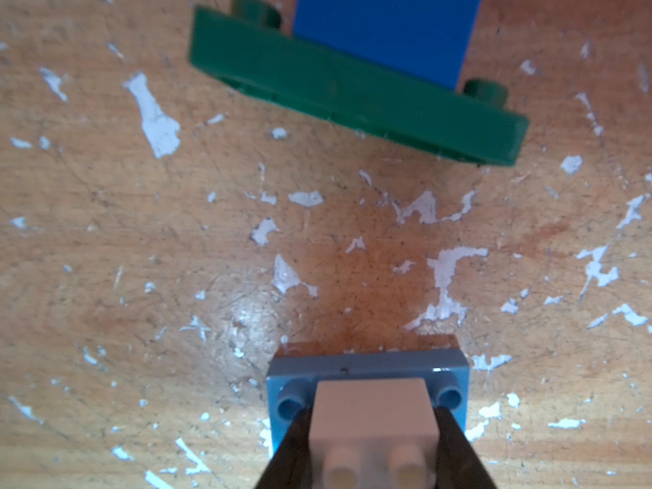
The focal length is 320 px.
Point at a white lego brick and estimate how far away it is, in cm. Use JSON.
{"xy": [372, 437], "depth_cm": 7.3}
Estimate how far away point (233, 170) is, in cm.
9.1
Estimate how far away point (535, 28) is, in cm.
8.8
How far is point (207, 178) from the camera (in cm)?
9.1
